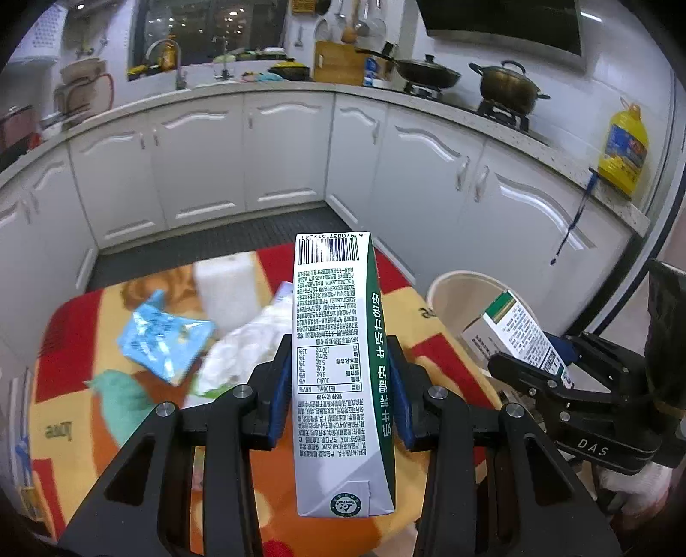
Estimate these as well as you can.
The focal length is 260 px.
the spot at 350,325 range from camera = 10.3 cm
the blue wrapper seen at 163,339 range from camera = 21.6 cm
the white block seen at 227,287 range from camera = 22.8 cm
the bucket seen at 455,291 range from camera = 54.2 cm
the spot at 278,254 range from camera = 38.6 cm
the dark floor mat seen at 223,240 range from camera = 124.1 cm
